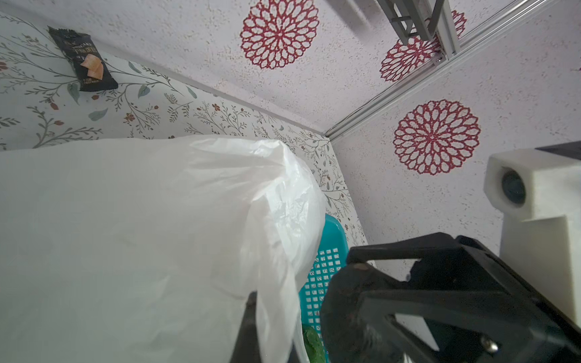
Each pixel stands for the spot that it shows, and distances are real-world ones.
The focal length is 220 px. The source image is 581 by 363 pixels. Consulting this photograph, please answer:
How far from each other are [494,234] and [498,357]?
67.4 cm

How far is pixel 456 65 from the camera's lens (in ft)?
2.302

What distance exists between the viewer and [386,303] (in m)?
0.136

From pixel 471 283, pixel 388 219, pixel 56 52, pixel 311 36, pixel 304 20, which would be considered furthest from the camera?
pixel 388 219

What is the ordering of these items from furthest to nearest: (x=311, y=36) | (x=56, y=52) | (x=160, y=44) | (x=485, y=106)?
1. (x=485, y=106)
2. (x=311, y=36)
3. (x=160, y=44)
4. (x=56, y=52)

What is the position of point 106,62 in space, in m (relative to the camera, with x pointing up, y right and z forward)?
(0.184, -0.302, 0.333)

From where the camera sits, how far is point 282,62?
1.799ft

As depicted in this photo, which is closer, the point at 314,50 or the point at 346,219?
the point at 314,50

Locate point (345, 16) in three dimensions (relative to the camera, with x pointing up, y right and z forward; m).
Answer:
(0.340, 0.117, 0.498)

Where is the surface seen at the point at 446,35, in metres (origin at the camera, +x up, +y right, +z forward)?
(0.345, 0.389, 0.602)

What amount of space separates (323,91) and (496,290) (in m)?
0.644

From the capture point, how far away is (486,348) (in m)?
0.123

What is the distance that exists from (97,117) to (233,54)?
0.301 m

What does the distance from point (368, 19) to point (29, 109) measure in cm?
63.0

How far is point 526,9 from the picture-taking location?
0.609 metres

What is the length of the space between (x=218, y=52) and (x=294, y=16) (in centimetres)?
17.5

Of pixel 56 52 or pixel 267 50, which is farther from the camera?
pixel 267 50

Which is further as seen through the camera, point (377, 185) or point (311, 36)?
point (377, 185)

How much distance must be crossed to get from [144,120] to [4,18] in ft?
0.646

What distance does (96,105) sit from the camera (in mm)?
297

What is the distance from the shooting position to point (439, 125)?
0.727 metres

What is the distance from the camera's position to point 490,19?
634 millimetres

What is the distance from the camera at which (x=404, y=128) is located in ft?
2.584
